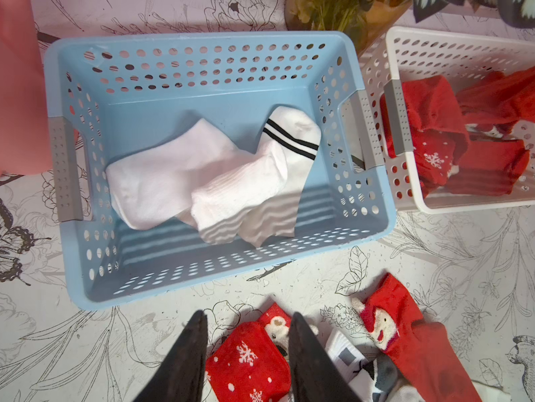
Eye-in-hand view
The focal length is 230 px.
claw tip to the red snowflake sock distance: 18.1 cm
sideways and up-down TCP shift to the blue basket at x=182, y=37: 6.2 cm to the left / 11.7 cm up
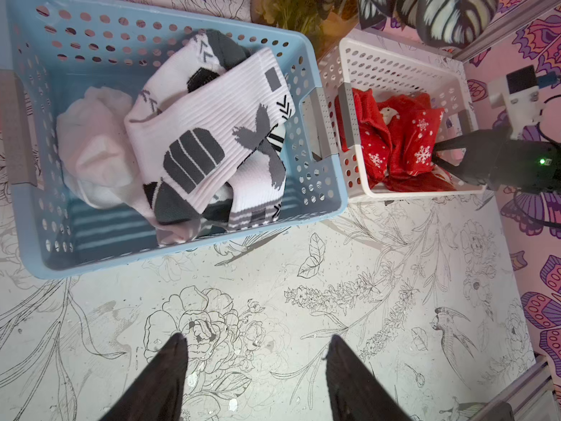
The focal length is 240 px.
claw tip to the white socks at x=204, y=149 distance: 17.6 cm
